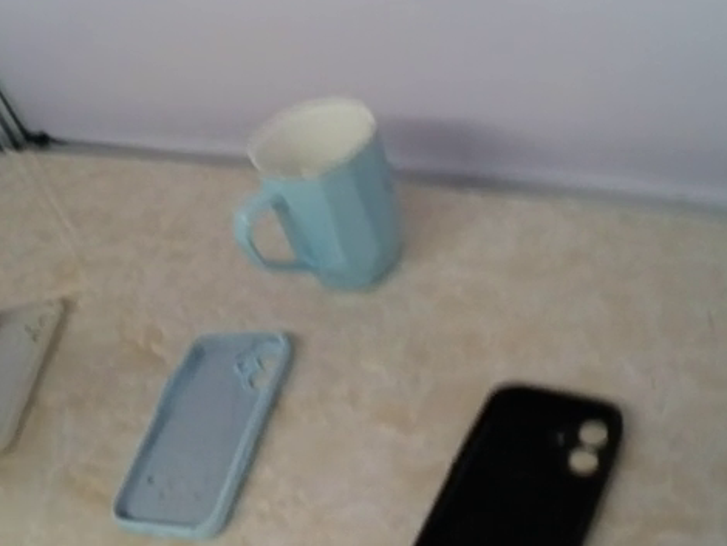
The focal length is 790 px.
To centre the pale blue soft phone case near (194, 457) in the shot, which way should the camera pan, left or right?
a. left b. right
a

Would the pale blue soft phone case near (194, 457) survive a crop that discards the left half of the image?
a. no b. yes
a

